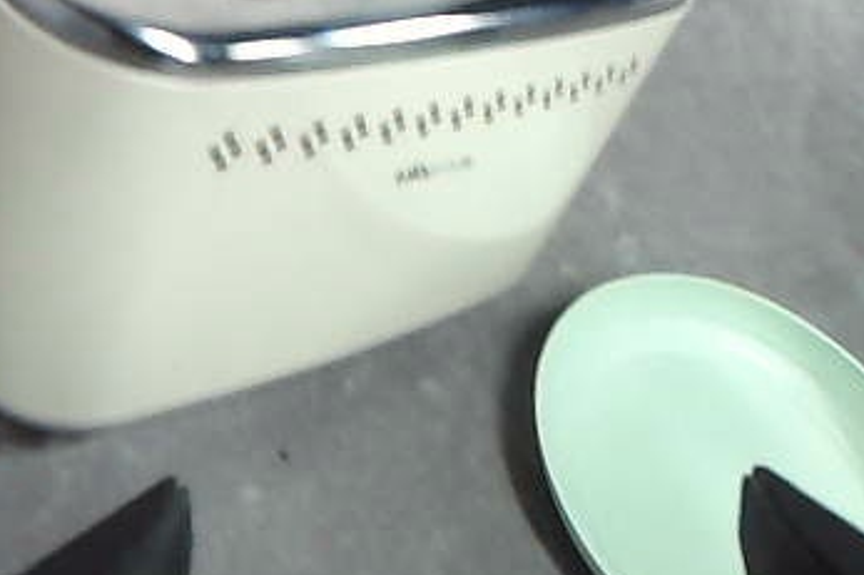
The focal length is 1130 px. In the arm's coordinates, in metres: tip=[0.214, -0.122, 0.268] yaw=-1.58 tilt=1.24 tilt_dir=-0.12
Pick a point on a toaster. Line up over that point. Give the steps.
Toaster: pixel (230, 158)
Spot straight below the gripper: below the picture
Gap right in the picture ≈ -0.038 m
Gap up in the picture ≈ 0.167 m
Picture right, in the arm's axes = (cos(yaw), sin(yaw)) = (cos(-1.58), sin(-1.58)) = (-0.009, -1.000)
Picture up, in the arm's axes = (-sin(yaw), cos(yaw)) = (1.000, -0.009)
Move = gap right * picture right + gap up * picture up = -0.038 * (-0.009, -1.000) + 0.167 * (1.000, -0.009) = (0.167, 0.036) m
New position = tip + move = (0.214, -0.122) + (0.167, 0.036) = (0.381, -0.086) m
Distance to move = sqrt(0.167^2 + 0.036^2) = 0.171 m
Lined up before the move (within 0.02 m)? 0.171 >= 0.02, so no
